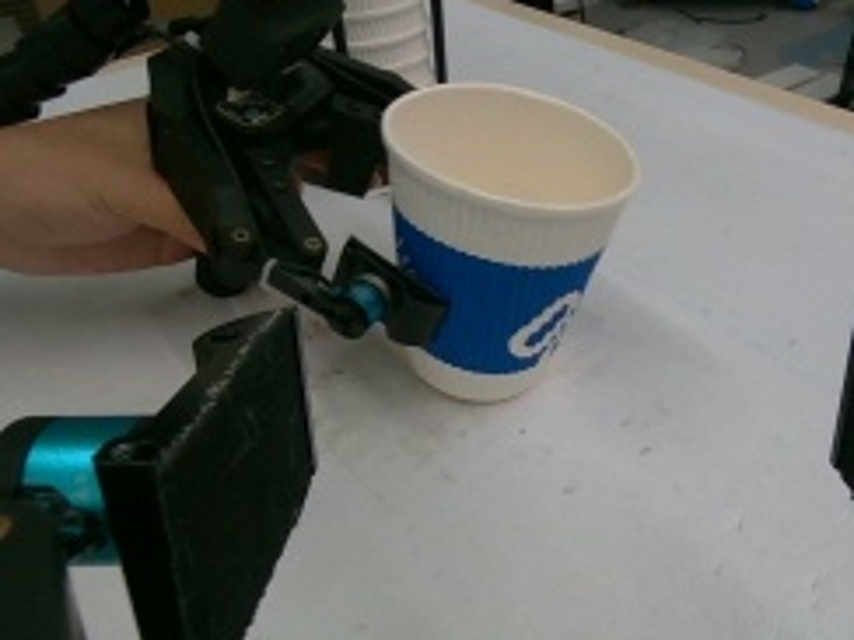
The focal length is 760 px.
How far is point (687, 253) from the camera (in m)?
0.358
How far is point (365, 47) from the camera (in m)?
0.384
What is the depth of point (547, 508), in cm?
25.0
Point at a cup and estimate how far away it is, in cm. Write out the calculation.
Pixel: (512, 169)
Endpoints: (503, 84), (538, 380)
Apparent span = sqrt((538 - 503)**2 + (380 - 84)**2) = 298 px
Actual span ~ 10.6 cm
Distance = focal length * actual span / apparent span = 760 * 10.6 / 298 = 27.0 cm
